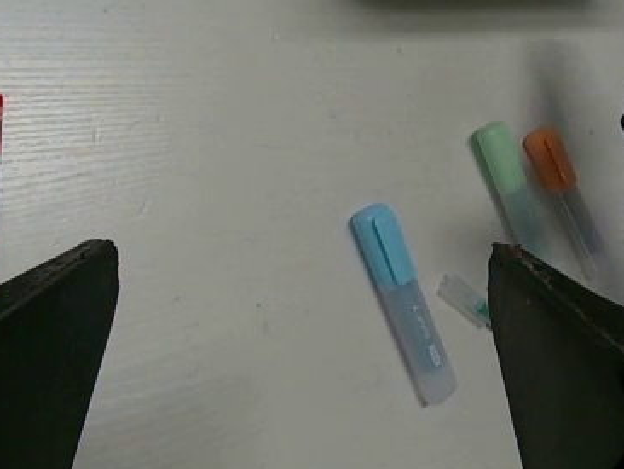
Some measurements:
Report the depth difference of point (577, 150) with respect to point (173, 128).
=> ~182 mm.
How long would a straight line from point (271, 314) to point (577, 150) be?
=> ~291 mm.
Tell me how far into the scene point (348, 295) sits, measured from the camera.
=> ~367 mm.
